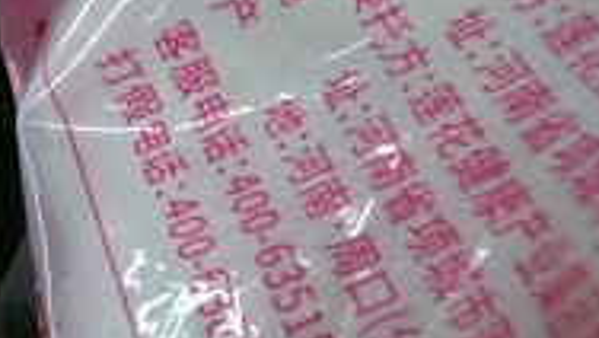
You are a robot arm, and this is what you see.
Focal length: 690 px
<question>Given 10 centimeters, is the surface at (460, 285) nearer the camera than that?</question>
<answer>yes</answer>
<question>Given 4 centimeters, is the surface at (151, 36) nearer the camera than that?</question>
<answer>no</answer>
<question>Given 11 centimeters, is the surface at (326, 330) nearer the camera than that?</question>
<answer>yes</answer>
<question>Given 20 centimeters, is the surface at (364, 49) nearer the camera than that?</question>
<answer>yes</answer>
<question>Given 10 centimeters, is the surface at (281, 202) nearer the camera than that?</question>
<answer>yes</answer>
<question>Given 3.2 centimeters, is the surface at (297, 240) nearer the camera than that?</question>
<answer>no</answer>
